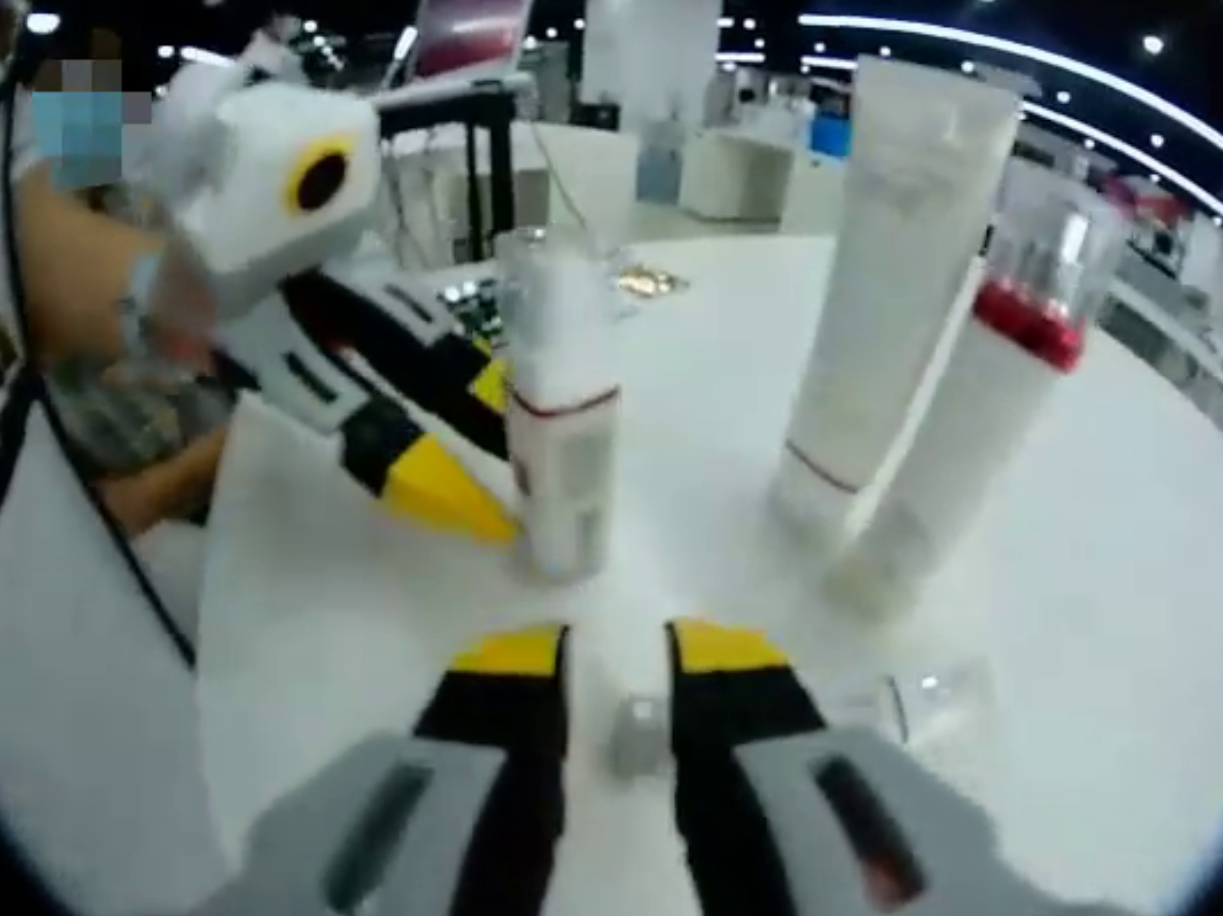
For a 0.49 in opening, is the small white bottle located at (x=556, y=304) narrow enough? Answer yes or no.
no
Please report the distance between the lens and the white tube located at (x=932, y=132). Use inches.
4.1
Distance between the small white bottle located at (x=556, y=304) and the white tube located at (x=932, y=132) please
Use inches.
4.9
